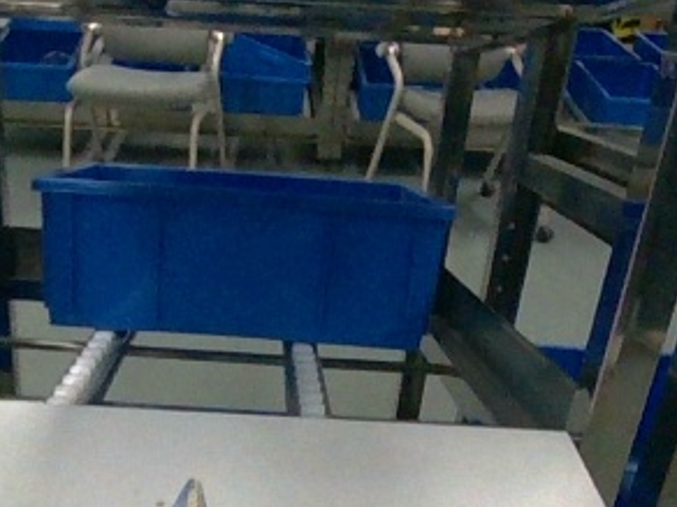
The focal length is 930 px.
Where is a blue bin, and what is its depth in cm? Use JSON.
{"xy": [293, 253], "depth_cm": 106.7}
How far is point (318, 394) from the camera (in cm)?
91.6
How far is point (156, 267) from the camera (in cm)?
108.1
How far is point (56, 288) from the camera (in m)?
1.096
